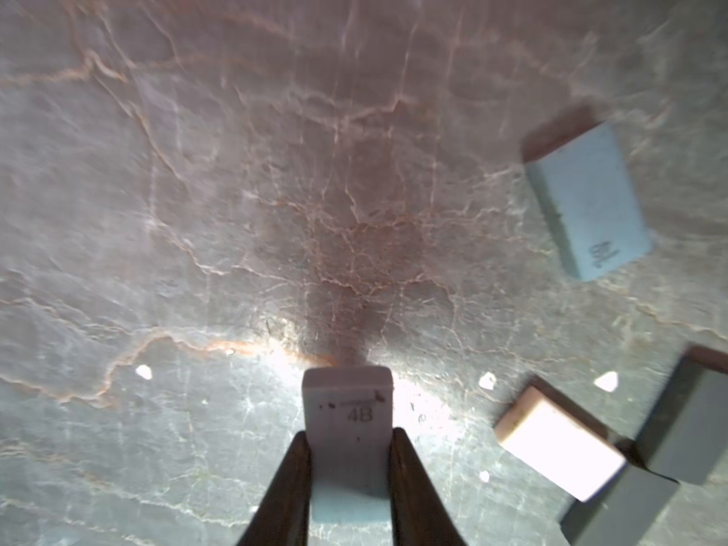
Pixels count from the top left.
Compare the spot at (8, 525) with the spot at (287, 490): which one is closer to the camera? Looks like the spot at (287, 490).
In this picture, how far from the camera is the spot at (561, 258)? That's 119 millimetres.
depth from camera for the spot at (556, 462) It's about 127 millimetres away.
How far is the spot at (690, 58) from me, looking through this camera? Looks like 106 millimetres.
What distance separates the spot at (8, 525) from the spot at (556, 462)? Best guess: 253 millimetres.
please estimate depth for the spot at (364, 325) 123 millimetres.
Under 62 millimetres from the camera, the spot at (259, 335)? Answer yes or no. no
